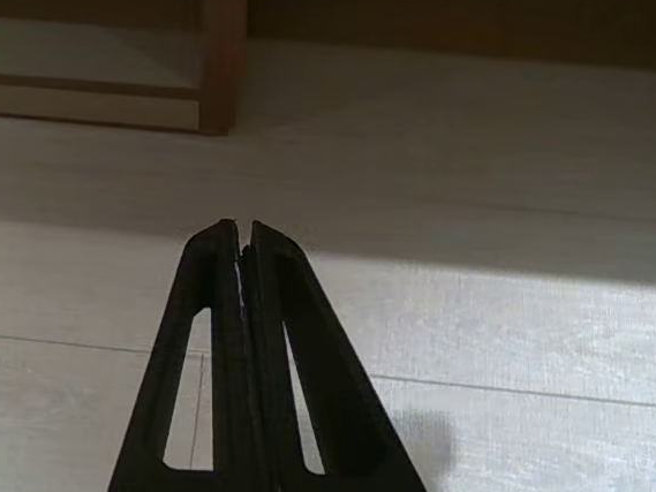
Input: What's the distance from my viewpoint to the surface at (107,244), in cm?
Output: I'd estimate 73.5 cm.
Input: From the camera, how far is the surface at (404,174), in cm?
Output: It's 82.2 cm away.
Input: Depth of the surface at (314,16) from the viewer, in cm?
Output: Around 89.4 cm.
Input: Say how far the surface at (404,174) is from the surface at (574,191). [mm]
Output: About 175 mm.
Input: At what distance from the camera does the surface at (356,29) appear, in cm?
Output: It's 89.5 cm away.
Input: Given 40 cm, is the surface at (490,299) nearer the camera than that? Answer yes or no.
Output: no
